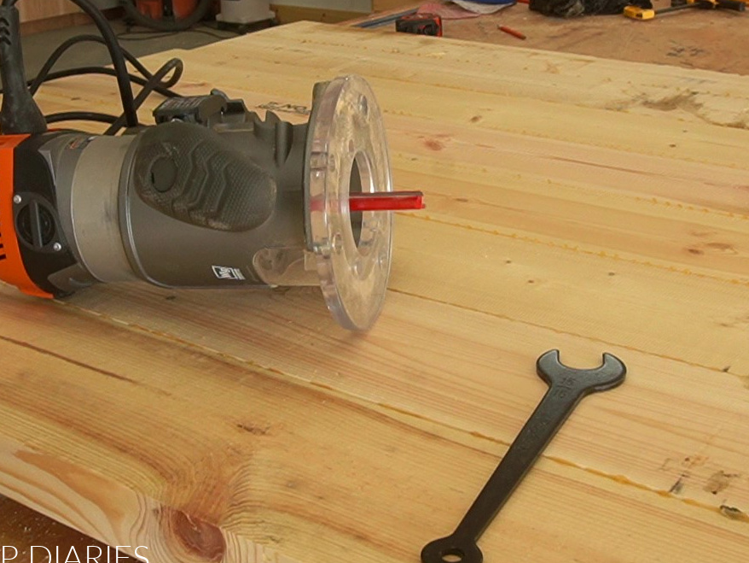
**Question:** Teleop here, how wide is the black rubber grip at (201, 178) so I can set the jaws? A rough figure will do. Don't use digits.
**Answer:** Six centimetres.

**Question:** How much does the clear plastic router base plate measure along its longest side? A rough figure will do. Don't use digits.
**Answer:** Fifteen centimetres.

